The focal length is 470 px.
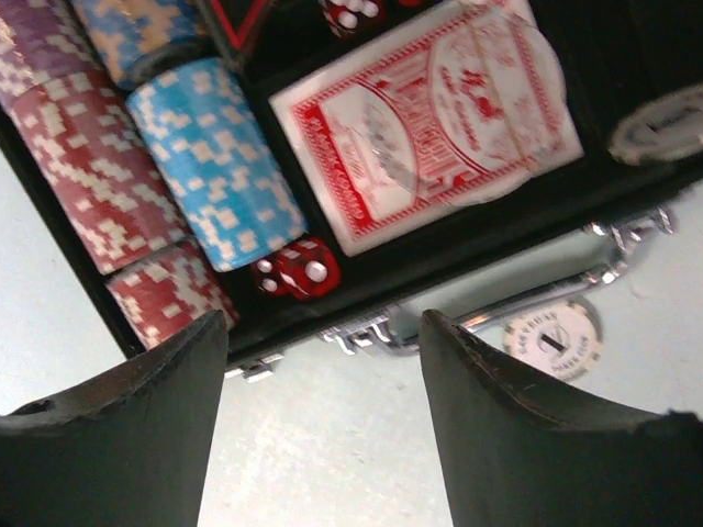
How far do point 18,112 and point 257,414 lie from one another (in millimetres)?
166

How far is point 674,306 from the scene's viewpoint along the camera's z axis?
0.20m

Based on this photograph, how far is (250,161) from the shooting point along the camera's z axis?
0.16m

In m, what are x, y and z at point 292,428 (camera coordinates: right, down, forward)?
(-0.030, 0.083, 0.235)

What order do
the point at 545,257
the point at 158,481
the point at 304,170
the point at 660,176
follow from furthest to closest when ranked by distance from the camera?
1. the point at 545,257
2. the point at 304,170
3. the point at 660,176
4. the point at 158,481

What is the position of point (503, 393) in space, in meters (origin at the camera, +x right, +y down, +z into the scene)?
(0.026, 0.023, 0.084)

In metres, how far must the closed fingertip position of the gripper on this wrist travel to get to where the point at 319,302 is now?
0.03

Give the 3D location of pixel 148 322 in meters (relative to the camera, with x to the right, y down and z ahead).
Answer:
(-0.076, 0.022, 0.173)

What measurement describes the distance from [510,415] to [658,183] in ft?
0.39

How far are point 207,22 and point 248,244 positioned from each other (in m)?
0.07

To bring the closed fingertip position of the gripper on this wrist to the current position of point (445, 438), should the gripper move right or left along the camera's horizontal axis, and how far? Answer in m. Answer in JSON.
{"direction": "right", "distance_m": 0.033}

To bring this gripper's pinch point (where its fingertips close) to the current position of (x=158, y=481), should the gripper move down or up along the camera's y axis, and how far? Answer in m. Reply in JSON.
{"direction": "down", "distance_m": 0.024}

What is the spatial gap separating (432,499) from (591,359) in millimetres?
103

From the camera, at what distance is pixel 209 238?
0.17 metres

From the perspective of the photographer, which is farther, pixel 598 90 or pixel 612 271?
pixel 612 271

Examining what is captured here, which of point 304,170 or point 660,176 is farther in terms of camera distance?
point 304,170

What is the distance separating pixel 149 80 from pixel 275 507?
0.22 metres

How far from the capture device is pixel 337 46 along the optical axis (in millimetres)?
165

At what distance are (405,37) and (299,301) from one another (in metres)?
0.10

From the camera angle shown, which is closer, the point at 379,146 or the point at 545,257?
the point at 379,146

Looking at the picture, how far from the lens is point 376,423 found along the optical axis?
230 millimetres

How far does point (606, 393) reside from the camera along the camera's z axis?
8.45 inches

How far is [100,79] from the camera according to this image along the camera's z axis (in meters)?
0.16

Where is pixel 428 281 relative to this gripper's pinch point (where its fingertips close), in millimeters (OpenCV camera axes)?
(37, -12, 19)

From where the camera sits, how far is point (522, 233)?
0.516 feet

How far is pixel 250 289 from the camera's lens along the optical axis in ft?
0.62

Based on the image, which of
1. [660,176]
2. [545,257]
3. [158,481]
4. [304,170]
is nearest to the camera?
[158,481]
